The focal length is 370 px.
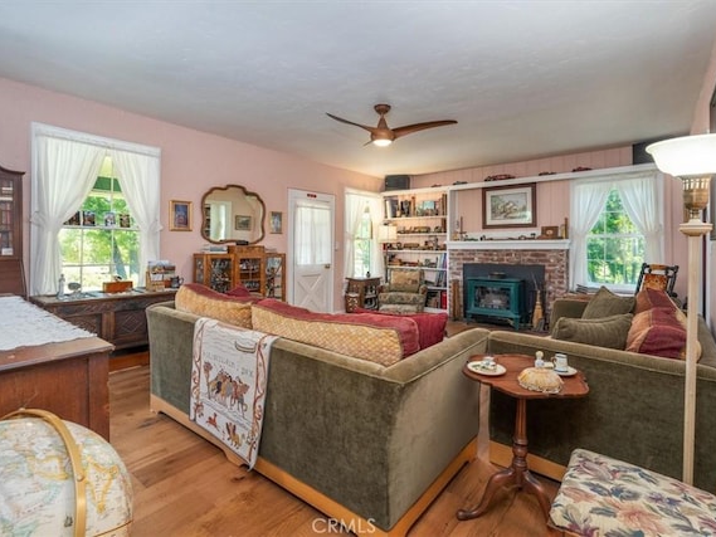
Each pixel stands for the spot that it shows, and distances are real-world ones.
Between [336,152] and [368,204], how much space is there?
174 cm

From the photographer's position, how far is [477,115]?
391cm

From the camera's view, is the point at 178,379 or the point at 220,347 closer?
the point at 220,347

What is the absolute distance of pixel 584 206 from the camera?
212 inches

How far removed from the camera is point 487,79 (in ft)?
10.2

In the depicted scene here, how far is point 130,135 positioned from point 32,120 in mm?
802

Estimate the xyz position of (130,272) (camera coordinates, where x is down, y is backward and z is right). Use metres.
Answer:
(0.04, -4.10, -2.51)

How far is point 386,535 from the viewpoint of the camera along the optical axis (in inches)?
58.6

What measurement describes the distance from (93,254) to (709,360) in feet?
15.9

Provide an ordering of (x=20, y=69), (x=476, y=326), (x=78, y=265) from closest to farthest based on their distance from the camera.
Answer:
(x=20, y=69) < (x=78, y=265) < (x=476, y=326)

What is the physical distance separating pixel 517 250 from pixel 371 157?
2688mm

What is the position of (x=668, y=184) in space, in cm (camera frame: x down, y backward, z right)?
(-107, -475, 395)

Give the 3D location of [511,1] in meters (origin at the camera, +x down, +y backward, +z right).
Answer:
(-1.52, -2.13, 0.87)

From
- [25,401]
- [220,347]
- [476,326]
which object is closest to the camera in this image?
[25,401]

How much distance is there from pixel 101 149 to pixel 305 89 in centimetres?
220

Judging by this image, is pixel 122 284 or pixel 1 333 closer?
pixel 1 333

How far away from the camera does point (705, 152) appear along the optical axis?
128 cm

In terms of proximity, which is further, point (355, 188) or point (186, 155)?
point (355, 188)

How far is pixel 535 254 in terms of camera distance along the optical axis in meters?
5.65

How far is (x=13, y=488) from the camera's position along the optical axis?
32.6 inches

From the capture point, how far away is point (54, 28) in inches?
95.6

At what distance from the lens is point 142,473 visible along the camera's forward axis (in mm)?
2031

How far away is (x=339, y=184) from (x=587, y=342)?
5.09 meters
